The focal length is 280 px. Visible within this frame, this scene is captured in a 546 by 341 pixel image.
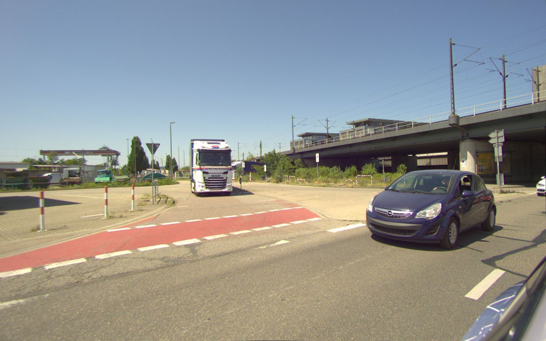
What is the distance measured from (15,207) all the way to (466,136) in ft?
126

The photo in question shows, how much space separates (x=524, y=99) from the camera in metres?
24.5

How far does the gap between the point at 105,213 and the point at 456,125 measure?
3584 centimetres

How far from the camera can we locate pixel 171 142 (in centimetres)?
4819

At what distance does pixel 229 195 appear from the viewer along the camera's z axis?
19.7 metres

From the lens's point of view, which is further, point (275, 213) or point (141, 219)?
point (275, 213)

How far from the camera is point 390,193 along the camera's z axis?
20.2 ft

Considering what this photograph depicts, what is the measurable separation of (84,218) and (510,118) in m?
35.1

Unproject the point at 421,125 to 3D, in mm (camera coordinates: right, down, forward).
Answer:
(18629, -4937, 34568)

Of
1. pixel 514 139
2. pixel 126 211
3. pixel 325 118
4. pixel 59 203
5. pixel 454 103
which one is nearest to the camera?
pixel 126 211

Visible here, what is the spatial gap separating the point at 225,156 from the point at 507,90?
36.4m

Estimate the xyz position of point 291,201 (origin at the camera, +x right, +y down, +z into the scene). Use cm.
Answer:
(114, 170, 1442)

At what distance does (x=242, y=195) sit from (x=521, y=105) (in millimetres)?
25464

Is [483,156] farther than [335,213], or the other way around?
[483,156]

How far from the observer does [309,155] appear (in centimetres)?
6710

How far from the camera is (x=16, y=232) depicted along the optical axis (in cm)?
739

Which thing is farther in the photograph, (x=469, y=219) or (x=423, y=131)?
(x=423, y=131)

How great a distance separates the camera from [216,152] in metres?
19.3

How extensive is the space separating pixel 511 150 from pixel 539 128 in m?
8.83

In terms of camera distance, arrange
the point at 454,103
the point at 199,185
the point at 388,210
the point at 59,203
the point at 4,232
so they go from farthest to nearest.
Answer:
the point at 454,103 → the point at 199,185 → the point at 59,203 → the point at 4,232 → the point at 388,210

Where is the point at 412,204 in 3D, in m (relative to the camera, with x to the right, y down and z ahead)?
(2.73, 0.68, 5.38)

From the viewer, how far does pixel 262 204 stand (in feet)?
43.4

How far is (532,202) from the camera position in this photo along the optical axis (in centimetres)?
1230
